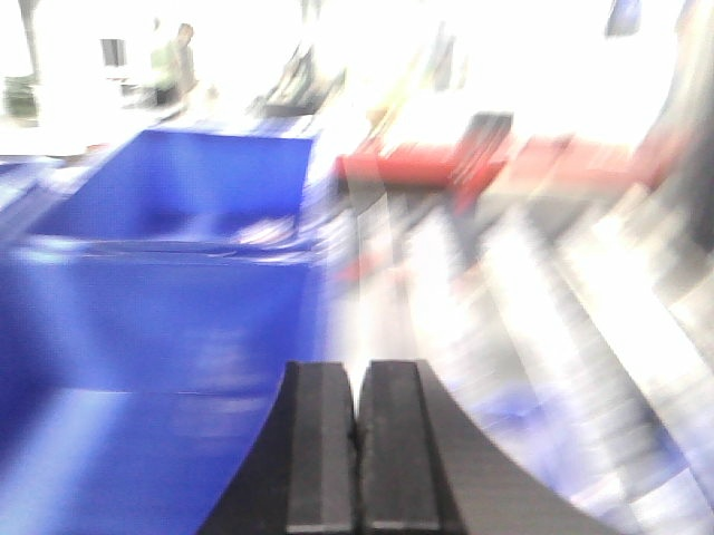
* **the surface at 331,459 range from camera:** 9.1 centimeters
* **excess range of the surface at 261,217 relative to the surface at 99,244:** 44.9 centimeters
* **the surface at 193,435 depth estimate:** 57.4 centimeters
* **the surface at 556,483 camera distance:** 52.1 centimeters
* **the surface at 428,518 depth from viewpoint:** 8.0 centimeters
